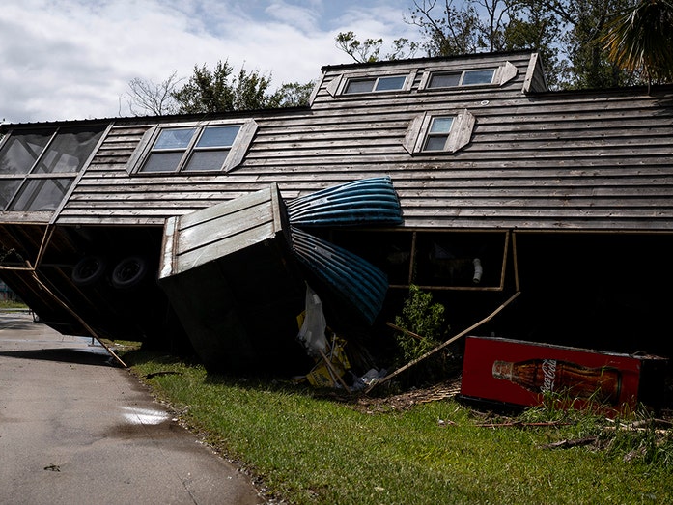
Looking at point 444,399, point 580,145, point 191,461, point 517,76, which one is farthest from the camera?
point 517,76

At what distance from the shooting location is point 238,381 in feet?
37.7

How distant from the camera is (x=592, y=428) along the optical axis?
8098 mm

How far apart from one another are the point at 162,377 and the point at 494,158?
724 cm

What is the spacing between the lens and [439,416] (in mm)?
9396

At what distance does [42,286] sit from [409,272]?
8031mm

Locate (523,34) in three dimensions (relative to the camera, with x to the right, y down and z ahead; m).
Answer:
(7.99, -9.32, 30.78)

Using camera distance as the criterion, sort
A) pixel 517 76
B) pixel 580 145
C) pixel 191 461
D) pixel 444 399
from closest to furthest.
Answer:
pixel 191 461
pixel 444 399
pixel 580 145
pixel 517 76

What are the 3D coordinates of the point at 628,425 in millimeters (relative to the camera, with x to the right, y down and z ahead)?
(3236, 1918, 8009)

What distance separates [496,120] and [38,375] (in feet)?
32.6

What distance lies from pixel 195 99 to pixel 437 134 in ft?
88.3

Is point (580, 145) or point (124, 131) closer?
point (580, 145)

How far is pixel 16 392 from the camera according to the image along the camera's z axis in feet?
34.3

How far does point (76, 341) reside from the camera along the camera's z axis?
906 inches

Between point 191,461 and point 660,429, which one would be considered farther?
point 660,429

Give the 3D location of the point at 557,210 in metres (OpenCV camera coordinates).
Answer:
(3.69, -0.69, 12.02)

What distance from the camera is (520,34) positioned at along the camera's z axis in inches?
1213

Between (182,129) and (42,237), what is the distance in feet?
13.5

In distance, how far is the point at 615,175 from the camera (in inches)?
479

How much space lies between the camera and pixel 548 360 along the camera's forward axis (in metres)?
9.31

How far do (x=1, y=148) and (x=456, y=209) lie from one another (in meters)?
12.2

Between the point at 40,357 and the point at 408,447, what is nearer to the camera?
the point at 408,447

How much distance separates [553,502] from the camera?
5785 mm
